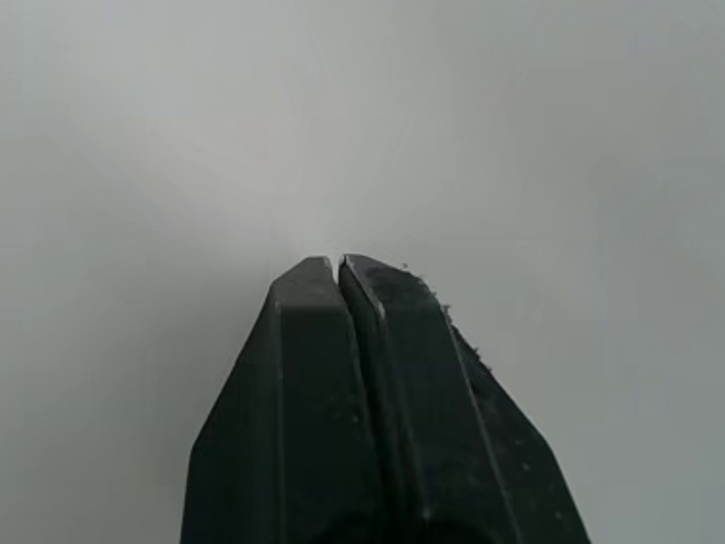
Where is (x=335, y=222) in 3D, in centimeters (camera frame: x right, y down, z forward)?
(-0.4, -0.7, 11.1)

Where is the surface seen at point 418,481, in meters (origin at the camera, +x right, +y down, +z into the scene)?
(0.004, 0.016, 0.061)

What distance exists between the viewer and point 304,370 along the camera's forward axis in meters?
0.067

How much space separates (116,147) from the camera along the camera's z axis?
109mm

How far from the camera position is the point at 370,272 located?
8.1 centimetres

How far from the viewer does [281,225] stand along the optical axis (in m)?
0.110

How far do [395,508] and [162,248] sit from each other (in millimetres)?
58

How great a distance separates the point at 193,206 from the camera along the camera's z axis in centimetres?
10.9

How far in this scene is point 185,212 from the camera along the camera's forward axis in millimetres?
108

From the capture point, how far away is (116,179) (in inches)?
4.26

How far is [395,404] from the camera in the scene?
0.066 m

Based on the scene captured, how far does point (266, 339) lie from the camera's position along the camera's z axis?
71 millimetres

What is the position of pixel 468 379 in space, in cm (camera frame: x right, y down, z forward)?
(0.9, 0.9, 6.9)
